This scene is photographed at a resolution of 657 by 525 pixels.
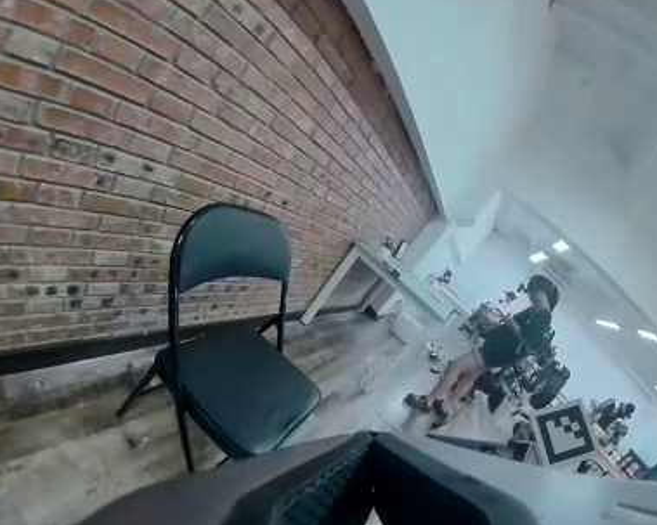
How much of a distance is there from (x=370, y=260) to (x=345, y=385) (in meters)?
0.86

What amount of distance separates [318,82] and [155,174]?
0.59 meters

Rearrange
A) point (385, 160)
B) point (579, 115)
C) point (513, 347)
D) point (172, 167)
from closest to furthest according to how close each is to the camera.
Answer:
point (172, 167), point (385, 160), point (513, 347), point (579, 115)

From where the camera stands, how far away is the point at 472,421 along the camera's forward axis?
7.009 ft

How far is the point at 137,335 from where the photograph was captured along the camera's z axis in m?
0.96

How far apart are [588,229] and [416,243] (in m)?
1.94

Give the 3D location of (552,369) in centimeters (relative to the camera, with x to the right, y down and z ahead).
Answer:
(350.6, 160.8, 297.2)

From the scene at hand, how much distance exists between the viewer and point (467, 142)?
167.1 cm

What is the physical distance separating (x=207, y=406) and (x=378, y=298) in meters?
2.62

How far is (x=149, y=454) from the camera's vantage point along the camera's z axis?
2.165 feet

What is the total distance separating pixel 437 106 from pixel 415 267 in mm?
1958

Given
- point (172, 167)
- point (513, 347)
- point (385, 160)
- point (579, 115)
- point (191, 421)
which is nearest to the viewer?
point (172, 167)

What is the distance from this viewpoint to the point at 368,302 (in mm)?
3001

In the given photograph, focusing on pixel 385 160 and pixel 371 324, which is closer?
pixel 385 160

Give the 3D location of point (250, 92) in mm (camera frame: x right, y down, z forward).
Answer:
(-241, -506, 739)

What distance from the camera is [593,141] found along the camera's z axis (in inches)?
76.32

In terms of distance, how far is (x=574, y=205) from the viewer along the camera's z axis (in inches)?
82.97

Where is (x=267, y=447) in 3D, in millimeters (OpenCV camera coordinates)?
(-161, 433, 532)

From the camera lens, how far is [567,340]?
120.08 inches

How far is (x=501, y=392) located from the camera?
1607mm

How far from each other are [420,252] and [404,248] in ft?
1.01

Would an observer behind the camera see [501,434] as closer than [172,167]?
No
